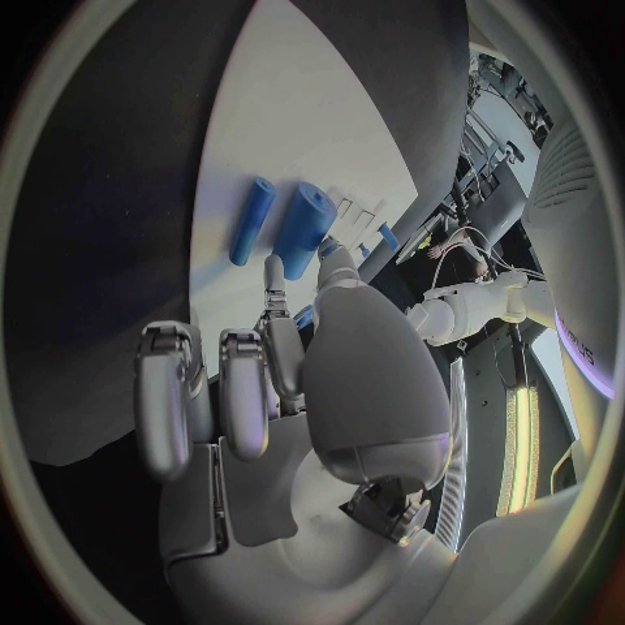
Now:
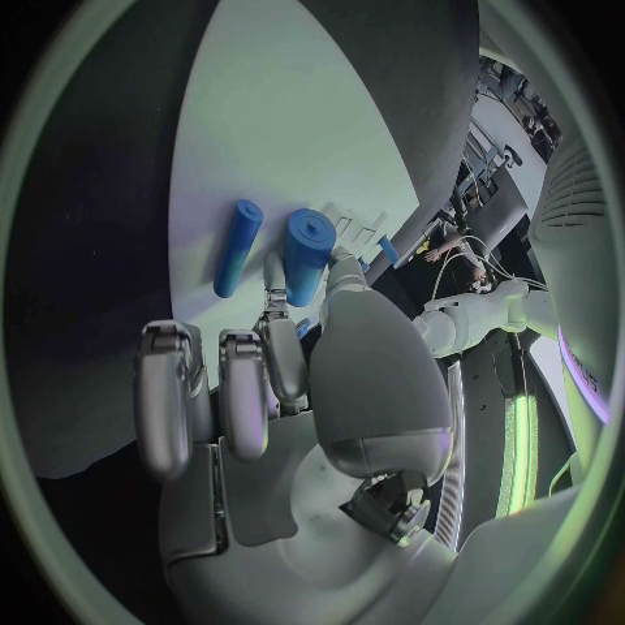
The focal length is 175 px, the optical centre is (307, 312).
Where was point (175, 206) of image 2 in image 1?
[203, 178]
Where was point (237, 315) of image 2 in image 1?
[247, 291]
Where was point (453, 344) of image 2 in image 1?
[452, 331]
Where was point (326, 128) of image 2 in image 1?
[329, 120]
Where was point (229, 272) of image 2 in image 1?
[244, 241]
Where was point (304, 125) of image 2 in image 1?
[311, 117]
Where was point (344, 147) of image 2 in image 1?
[345, 137]
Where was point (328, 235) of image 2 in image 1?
[332, 210]
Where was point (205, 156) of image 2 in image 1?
[231, 138]
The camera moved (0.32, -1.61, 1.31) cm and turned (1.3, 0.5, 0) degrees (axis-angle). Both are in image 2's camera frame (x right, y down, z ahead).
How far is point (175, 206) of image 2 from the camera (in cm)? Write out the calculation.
Same point in image 1: (203, 178)
Lens distortion: too large to triangulate
Depth by eye ≈ 5.5 cm
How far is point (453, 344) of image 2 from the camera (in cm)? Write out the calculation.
Same point in image 1: (452, 331)
Lens distortion: too large to triangulate
Depth by eye ≈ 30.1 cm
